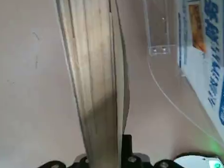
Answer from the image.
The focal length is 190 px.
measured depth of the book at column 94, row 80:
8.6 centimetres
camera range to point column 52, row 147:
74.5 centimetres
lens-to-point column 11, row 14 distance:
43.5 centimetres
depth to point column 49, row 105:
59.9 centimetres
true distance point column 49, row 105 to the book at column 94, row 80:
54.9 centimetres
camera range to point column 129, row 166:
10.4 centimetres
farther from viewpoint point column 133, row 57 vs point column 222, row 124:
point column 133, row 57
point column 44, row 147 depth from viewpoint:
75.6 centimetres
